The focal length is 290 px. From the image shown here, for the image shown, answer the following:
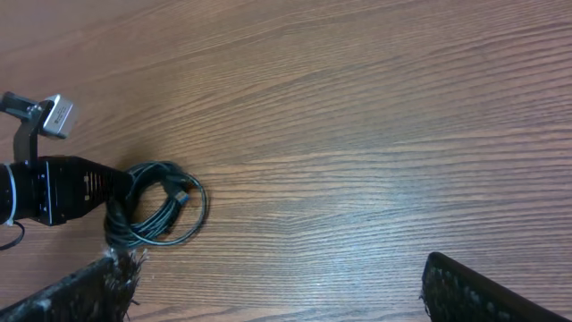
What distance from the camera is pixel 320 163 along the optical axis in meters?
0.334

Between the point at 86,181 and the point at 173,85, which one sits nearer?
the point at 86,181

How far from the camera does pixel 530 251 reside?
9.61 inches

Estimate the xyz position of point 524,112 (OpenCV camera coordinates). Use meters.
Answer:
(0.244, -0.048, 0.291)

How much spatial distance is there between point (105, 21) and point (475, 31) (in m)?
0.684

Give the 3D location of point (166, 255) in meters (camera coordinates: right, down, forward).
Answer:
(-0.140, 0.115, 0.345)

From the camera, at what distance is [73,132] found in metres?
0.493

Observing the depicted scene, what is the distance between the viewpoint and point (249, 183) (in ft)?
1.150

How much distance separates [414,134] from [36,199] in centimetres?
38.8

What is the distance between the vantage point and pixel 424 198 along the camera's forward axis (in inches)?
11.25

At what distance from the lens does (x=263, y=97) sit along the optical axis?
40.0 centimetres

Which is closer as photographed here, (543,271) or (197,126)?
(543,271)

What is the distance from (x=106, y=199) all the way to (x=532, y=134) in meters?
0.463

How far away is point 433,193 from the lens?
285mm

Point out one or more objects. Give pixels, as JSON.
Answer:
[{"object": "cables", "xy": [165, 213]}]

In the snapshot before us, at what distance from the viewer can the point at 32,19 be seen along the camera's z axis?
68.1 cm

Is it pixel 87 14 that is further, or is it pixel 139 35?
pixel 87 14

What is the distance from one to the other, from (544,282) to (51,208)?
440 millimetres
